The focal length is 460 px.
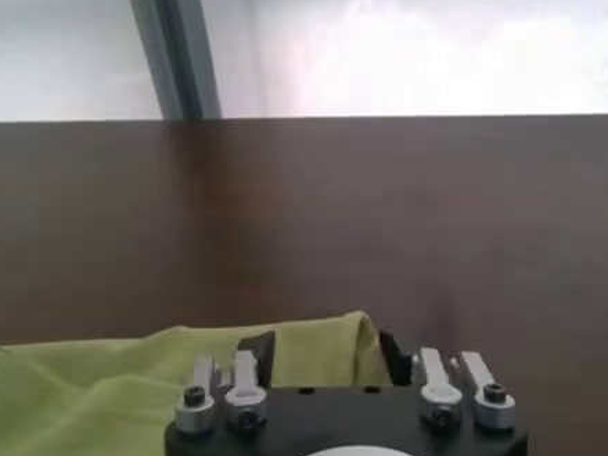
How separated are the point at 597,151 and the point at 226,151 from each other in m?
0.35

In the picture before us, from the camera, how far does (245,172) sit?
1.403 feet

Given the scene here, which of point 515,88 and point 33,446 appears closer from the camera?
point 33,446

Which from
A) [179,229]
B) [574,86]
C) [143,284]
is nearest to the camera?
[143,284]

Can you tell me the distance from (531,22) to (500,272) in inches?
18.81

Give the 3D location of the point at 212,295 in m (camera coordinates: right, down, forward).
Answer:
(-0.059, 0.044, 0.297)

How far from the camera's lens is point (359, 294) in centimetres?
28.5

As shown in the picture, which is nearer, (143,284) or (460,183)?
(143,284)

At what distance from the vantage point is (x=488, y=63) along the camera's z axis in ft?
2.12

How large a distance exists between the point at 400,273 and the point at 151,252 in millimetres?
182

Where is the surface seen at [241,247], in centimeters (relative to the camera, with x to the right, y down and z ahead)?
(-4.6, 1.4, 33.6)

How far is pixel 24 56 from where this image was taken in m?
0.75

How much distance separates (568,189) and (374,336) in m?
0.22

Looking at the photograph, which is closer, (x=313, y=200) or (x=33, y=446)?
(x=33, y=446)

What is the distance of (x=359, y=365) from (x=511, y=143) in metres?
0.29

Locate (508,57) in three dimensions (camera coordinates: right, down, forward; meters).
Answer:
(0.288, -0.239, 0.639)

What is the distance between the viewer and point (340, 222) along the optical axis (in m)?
0.35

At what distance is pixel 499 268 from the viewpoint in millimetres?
293

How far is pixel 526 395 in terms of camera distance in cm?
21.8

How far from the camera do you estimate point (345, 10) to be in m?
0.64

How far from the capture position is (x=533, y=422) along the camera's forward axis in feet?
0.68

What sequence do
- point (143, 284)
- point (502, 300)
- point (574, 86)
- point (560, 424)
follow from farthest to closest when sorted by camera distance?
point (574, 86)
point (143, 284)
point (502, 300)
point (560, 424)

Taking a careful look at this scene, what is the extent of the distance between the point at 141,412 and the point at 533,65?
65.7cm
